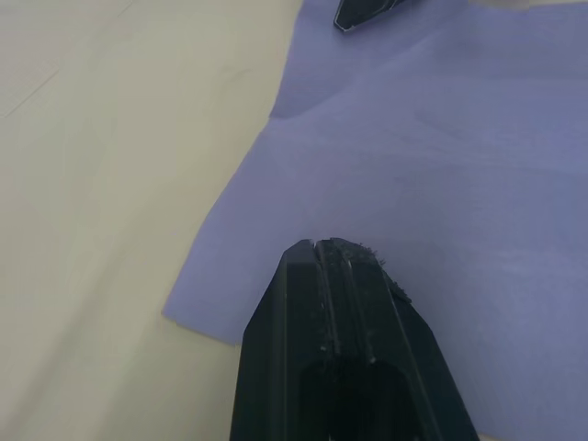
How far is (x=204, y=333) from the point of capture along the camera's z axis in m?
0.09

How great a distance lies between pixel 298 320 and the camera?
0.06m

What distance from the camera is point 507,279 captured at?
8.6cm

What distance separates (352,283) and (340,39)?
113 mm

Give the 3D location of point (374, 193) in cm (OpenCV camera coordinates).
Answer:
(2.4, -0.8, 10.7)

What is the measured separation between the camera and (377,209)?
0.10 meters

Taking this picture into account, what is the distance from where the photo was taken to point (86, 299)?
0.348ft

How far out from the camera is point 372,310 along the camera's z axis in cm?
6.0

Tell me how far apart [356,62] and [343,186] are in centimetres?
5.7

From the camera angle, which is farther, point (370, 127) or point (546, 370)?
point (370, 127)

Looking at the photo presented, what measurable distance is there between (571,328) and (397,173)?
0.06m

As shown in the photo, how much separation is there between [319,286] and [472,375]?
0.04 metres

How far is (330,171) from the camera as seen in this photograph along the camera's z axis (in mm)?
113

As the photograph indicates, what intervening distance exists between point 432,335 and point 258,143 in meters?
0.09

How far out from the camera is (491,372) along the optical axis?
7.4 centimetres

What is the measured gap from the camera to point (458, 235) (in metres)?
0.10

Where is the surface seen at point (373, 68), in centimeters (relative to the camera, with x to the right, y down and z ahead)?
(2.9, -5.6, 13.3)

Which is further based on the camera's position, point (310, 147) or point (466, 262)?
point (310, 147)

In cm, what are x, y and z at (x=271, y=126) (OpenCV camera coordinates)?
(-0.8, -3.3, 12.8)

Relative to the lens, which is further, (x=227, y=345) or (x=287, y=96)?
(x=287, y=96)
